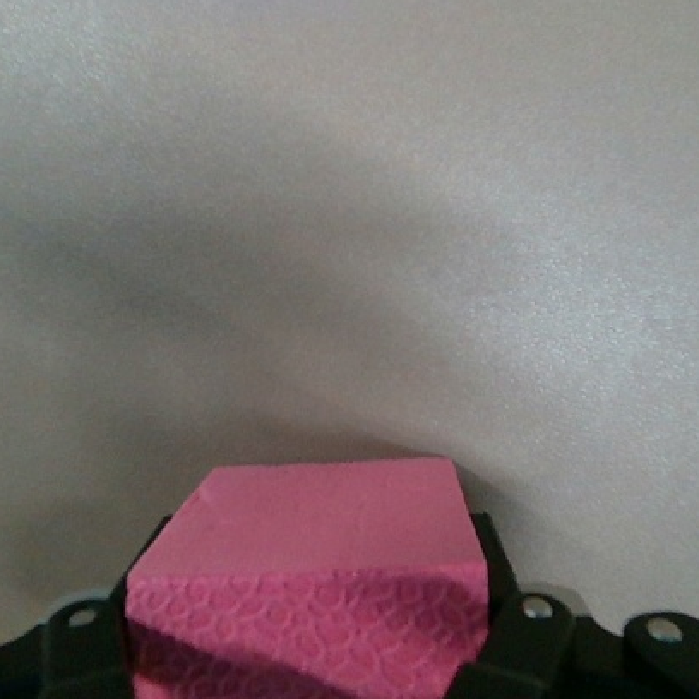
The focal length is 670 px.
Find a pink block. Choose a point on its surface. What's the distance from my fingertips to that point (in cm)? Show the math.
Where the fingertips would meet: pixel (327, 538), depth ≈ 16.4 cm
Pink block: pixel (310, 585), depth ≈ 11.0 cm
Forward = object depth - fingertip depth = 11.0 - 16.4 = -5.4 cm
Right of the fingertips ≈ 0.1 cm
Down from the fingertips ≈ -1.2 cm
Distance = sqrt(forward^2 + right^2 + down^2) = sqrt((-5.4)^2 + 0.1^2 + (-1.2)^2) = 5.5 cm
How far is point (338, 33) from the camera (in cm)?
16.2
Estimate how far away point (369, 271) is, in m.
0.165
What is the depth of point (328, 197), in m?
0.164
